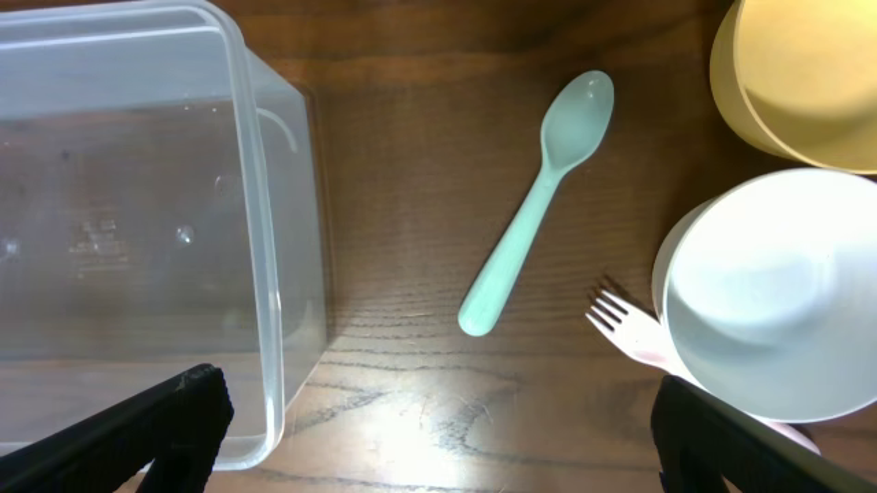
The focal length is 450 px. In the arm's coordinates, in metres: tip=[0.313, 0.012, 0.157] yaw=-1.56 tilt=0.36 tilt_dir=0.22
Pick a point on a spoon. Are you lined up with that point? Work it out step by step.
Spoon: pixel (580, 111)
Going straight down, the gripper lands at: (458, 281)
Gap right in the picture ~ 0.065 m
Gap up in the picture ~ 0.096 m
Picture right, in the arm's axes = (cos(yaw), sin(yaw)) = (cos(-1.56), sin(-1.56)) = (0.011, -1.000)
Picture up, in the arm's axes = (-sin(yaw), cos(yaw)) = (1.000, 0.011)
Move = gap right * picture right + gap up * picture up = 0.065 * (0.011, -1.000) + 0.096 * (1.000, 0.011) = (0.097, -0.064) m
Goal = tip + move = (0.313, 0.012) + (0.097, -0.064) = (0.410, -0.052) m
Length of the move = sqrt(0.097**2 + (-0.064)**2) = 0.116 m
Lined up (within 0.02 m)? 0.116 >= 0.02, so no
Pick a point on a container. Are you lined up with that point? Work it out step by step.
Container: pixel (162, 262)
Going straight down, the gripper lands at: (458, 281)
Gap right in the picture ~ -0.188 m
Gap up in the picture ~ 0.009 m
Picture right, in the arm's axes = (cos(yaw), sin(yaw)) = (cos(-1.56), sin(-1.56)) = (0.011, -1.000)
Picture up, in the arm's axes = (-sin(yaw), cos(yaw)) = (1.000, 0.011)
Move = gap right * picture right + gap up * picture up = -0.188 * (0.011, -1.000) + 0.009 * (1.000, 0.011) = (0.007, 0.188) m
Goal = tip + move = (0.313, 0.012) + (0.007, 0.188) = (0.320, 0.200) m
Length of the move = sqrt(0.007**2 + 0.188**2) = 0.188 m
Lined up (within 0.02 m)? 0.188 >= 0.02, so no
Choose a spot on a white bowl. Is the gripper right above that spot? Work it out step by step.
White bowl: pixel (769, 310)
Going straight down, the gripper lands at: (458, 281)
Gap right in the picture ~ 0.176 m
Gap up in the picture ~ -0.012 m
Picture right, in the arm's axes = (cos(yaw), sin(yaw)) = (cos(-1.56), sin(-1.56)) = (0.011, -1.000)
Picture up, in the arm's axes = (-sin(yaw), cos(yaw)) = (1.000, 0.011)
Move = gap right * picture right + gap up * picture up = 0.176 * (0.011, -1.000) + (-0.012) * (1.000, 0.011) = (-0.010, -0.176) m
Goal = tip + move = (0.313, 0.012) + (-0.010, -0.176) = (0.303, -0.164) m
Length of the move = sqrt((-0.010)**2 + (-0.176)**2) = 0.176 m
Lined up (within 0.02 m)? 0.176 >= 0.02, so no
